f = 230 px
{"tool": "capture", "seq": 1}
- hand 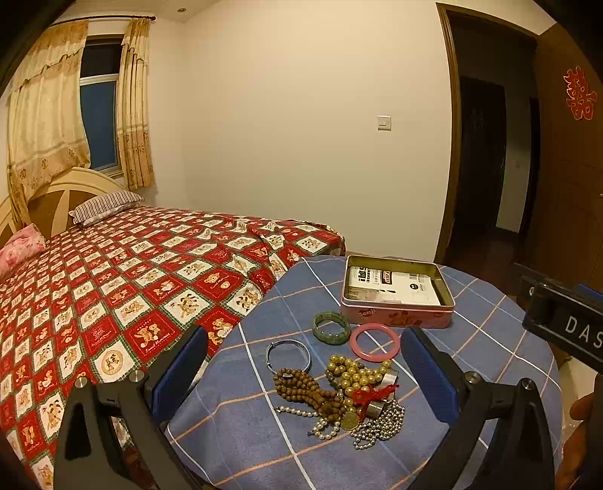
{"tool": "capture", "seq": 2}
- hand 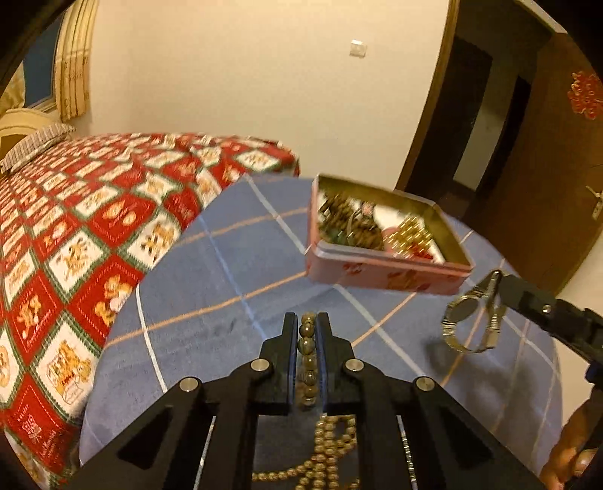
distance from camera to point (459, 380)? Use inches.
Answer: 6.4
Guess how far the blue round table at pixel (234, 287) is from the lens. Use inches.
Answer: 8.0
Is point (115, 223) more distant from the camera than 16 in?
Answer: no
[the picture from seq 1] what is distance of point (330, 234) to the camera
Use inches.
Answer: 29.9
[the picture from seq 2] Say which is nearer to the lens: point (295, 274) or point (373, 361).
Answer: point (373, 361)
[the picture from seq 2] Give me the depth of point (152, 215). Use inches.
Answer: 10.0
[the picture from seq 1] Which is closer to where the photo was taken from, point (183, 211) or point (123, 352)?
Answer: point (123, 352)
